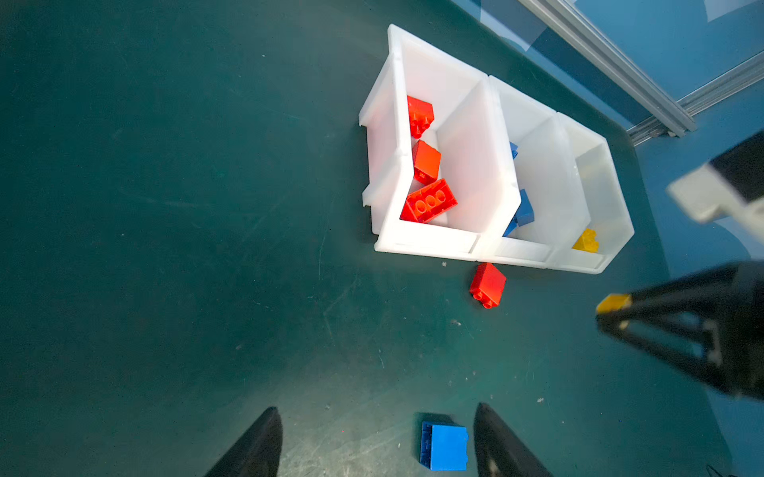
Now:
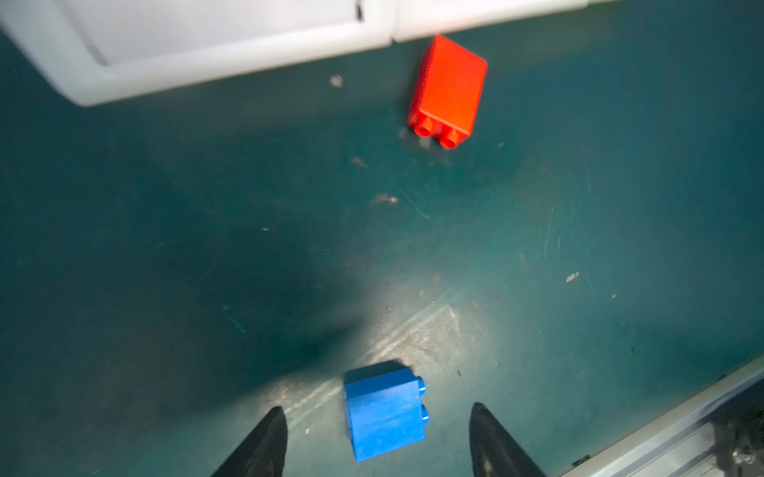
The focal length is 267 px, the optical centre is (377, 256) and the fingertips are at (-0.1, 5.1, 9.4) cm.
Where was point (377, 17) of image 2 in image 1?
[475, 253]
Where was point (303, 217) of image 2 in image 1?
[421, 318]
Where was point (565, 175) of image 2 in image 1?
[535, 340]
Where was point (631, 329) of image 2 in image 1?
[574, 451]
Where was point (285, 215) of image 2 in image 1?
[414, 314]
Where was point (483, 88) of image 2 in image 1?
[504, 287]
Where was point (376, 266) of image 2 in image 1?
[447, 355]
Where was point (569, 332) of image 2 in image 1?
[539, 437]
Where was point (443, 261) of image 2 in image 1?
[477, 364]
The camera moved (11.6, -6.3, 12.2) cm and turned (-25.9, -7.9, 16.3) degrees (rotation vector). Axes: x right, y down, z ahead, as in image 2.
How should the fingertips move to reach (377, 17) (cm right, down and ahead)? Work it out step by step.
In image 1: (475, 253)
Lens distortion: small
Corrected for the turn = (475, 253) rotated by (25.9, 7.9, -16.3) degrees = (513, 77)
Parallax in x = 513 - 377 = 136 px
Pixels from centre = 513 - 377 = 136 px
Depth = (focal length * move right - pixels from centre * move ahead) / parallax = (267 * 11.6 - 136 * 12.2) / 136 = (3097.2 - 1659.2) / 136 = 1438 / 136 = 10.6 cm
Right of the camera ~ 0.0 cm
Down from the camera ~ -8.9 cm
Offset = (right, down, depth) - fingertips = (0.0, -8.9, 10.6) - (-0.1, 5.1, 9.4) = (0.1, -14.0, 1.2) cm
Between the fingers? no
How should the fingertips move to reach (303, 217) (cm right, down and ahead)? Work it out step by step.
In image 1: (421, 318)
Lens distortion: small
Corrected for the turn = (421, 318) rotated by (25.9, 7.9, -16.3) degrees = (459, 175)
Parallax in x = 459 - 303 = 156 px
Pixels from centre = 459 - 377 = 82 px
Depth = (focal length * move right - pixels from centre * move ahead) / parallax = (267 * 11.6 - 82 * 12.2) / 156 = (3097.2 - 1000.4) / 156 = 2096.8 / 156 = 13.4 cm
Right of the camera ~ -3.8 cm
Down from the camera ~ -1.8 cm
Offset = (right, down, depth) - fingertips = (-3.8, -1.8, 13.4) - (-0.1, 5.1, 9.4) = (-3.7, -6.9, 4.0) cm
Between the fingers? no
